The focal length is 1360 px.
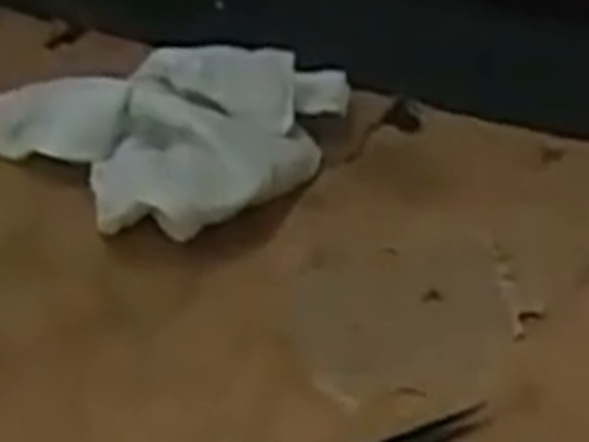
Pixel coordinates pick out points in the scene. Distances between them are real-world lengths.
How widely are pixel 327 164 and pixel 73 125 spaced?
4.12 inches

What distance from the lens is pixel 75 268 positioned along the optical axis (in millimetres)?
474

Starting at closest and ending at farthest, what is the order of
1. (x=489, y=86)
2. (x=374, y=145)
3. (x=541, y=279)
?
(x=541, y=279), (x=374, y=145), (x=489, y=86)

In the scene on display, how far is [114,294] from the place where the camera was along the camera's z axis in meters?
0.463

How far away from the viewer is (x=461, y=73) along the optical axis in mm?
672

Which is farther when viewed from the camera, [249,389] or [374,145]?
[374,145]

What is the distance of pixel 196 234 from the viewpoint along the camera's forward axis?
47.2 cm

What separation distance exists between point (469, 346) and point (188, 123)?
0.137m

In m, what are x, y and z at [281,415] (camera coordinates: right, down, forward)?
(-0.004, 0.059, 0.417)

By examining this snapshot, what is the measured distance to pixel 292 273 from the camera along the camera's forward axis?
18.81 inches

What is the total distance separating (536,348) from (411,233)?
2.92 inches

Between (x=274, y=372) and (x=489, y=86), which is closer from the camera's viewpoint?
(x=274, y=372)

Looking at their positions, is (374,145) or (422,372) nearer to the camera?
(422,372)

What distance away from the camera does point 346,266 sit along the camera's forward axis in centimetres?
48.2

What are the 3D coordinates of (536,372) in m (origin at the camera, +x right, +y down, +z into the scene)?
(0.075, 0.047, 0.433)

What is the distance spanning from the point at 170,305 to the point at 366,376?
71 millimetres

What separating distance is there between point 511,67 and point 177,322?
27.5 cm

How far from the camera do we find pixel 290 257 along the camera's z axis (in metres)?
0.483

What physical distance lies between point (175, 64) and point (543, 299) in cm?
15.9

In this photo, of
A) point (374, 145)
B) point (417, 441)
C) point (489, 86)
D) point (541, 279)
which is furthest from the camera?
point (489, 86)

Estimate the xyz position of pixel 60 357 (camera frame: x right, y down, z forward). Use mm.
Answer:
(-75, 44, 436)

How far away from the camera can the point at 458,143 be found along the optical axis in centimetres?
55.1

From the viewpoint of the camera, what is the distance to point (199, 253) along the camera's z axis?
48.0cm
